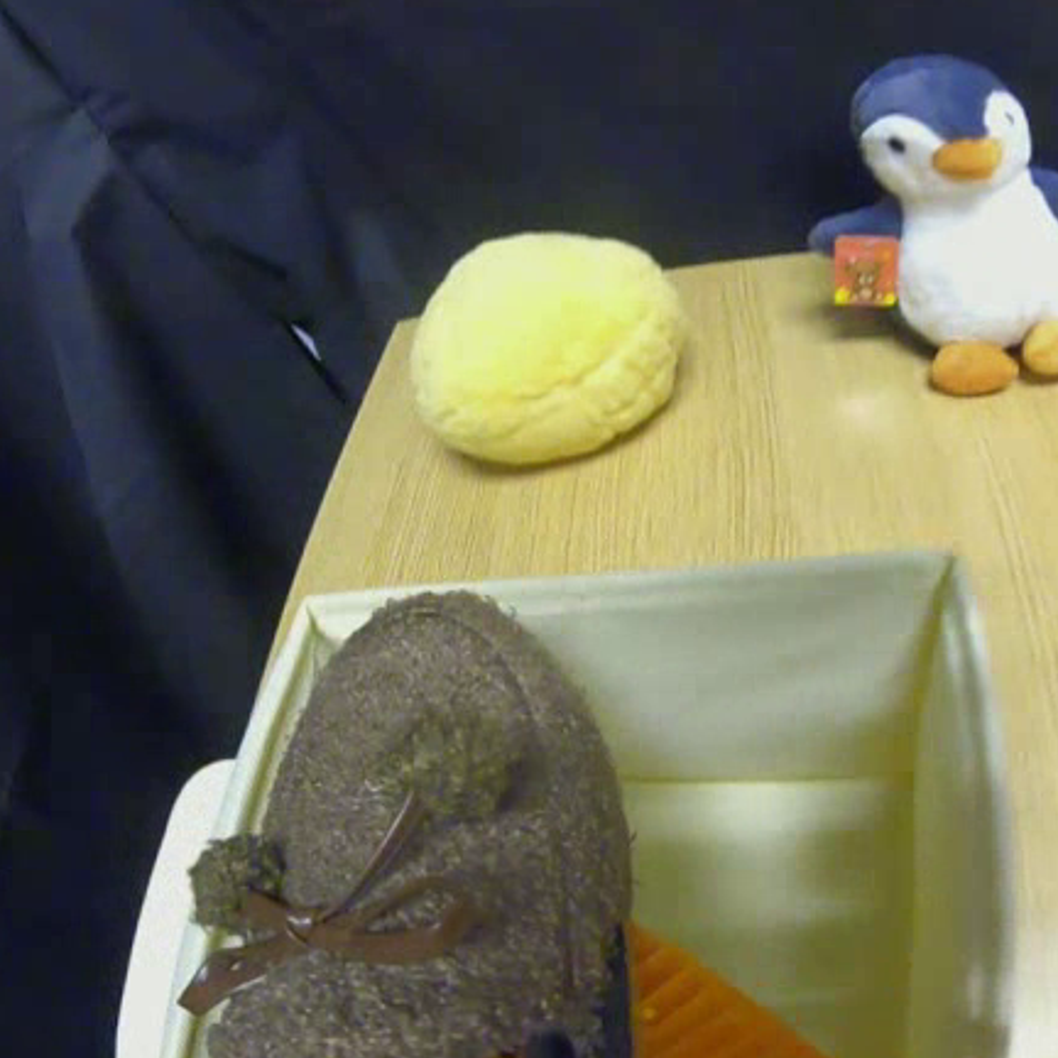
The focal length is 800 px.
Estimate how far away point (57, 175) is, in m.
0.498
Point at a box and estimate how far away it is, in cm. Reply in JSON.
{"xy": [784, 677], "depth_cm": 23.6}
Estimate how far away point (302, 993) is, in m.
0.102
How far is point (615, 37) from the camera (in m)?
0.467
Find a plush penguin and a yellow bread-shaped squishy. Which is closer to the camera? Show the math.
Plush penguin: at (980, 211), depth ≈ 35.1 cm
Yellow bread-shaped squishy: at (544, 351), depth ≈ 39.9 cm
Compare the depths: 35.1 < 39.9
Closer: plush penguin
